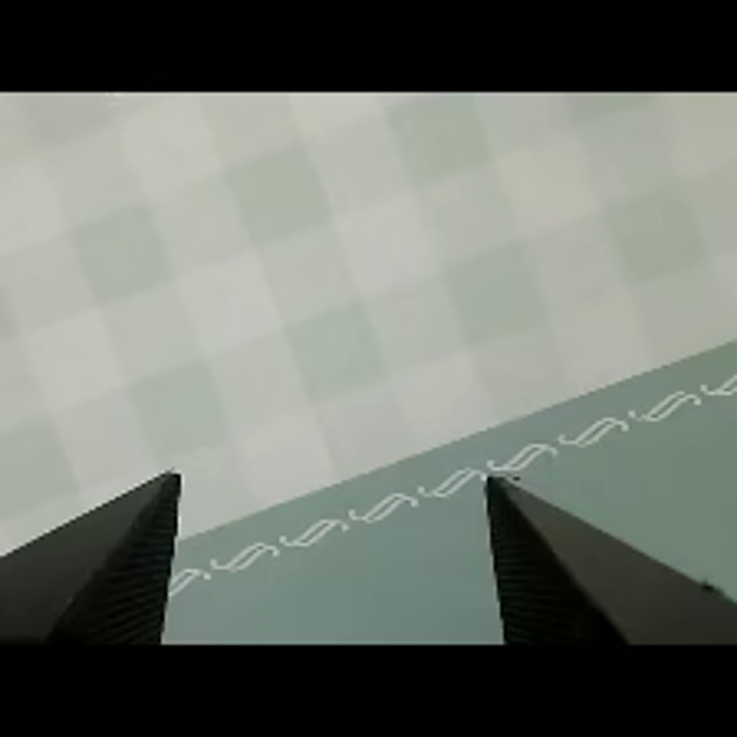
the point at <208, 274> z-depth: 37.4 cm
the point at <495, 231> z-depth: 37.2 cm
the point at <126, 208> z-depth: 37.2 cm
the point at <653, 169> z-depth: 36.9 cm
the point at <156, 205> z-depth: 37.2 cm
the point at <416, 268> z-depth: 37.3 cm
